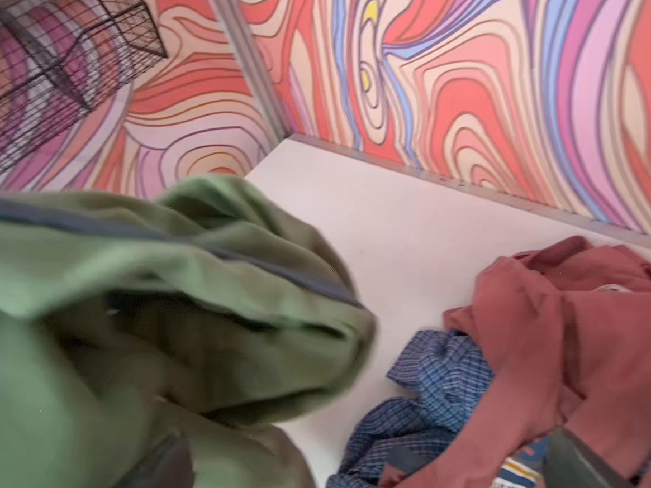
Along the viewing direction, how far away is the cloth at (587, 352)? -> 28.9 cm.
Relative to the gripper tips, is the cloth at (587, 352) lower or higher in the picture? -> Higher.
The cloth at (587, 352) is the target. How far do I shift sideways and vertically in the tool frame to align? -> Right 17.6 cm, down 11.9 cm.
